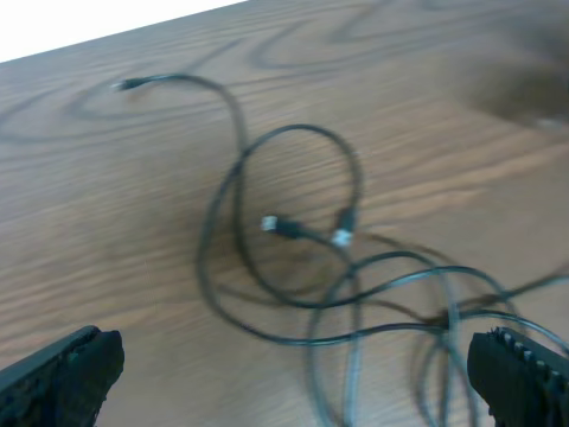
How far away does point (59, 250) sit from the point where this was shot?
roughly 34.5 cm
Need depth of point (34, 217) from the camera.
roughly 35.9 cm
Estimate how far from the lens point (78, 221) is.
roughly 35.7 cm
